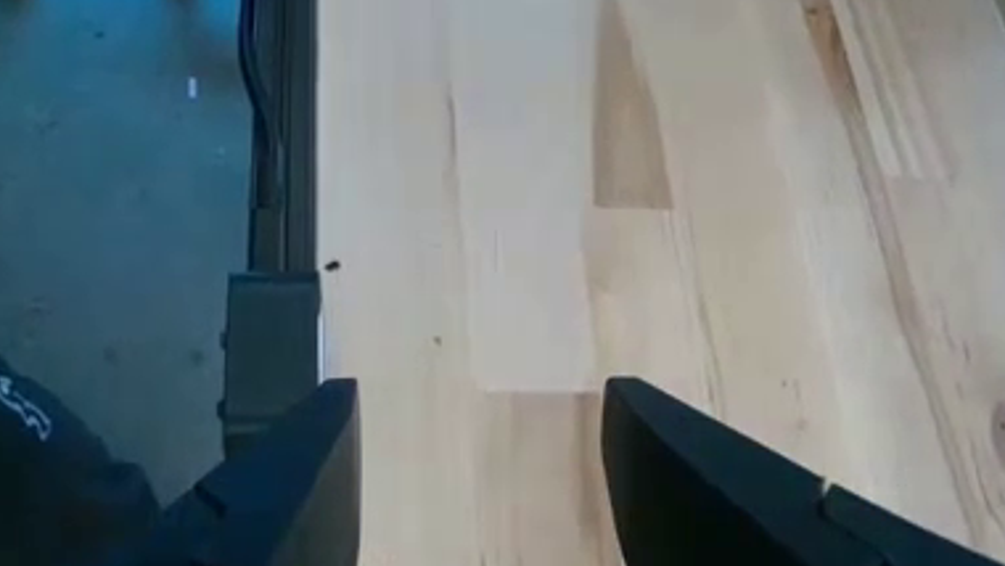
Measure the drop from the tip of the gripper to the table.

I'd estimate 0.161 metres.

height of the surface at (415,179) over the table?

Its height is 0.000 metres.

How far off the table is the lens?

The camera is at 0.265 metres.

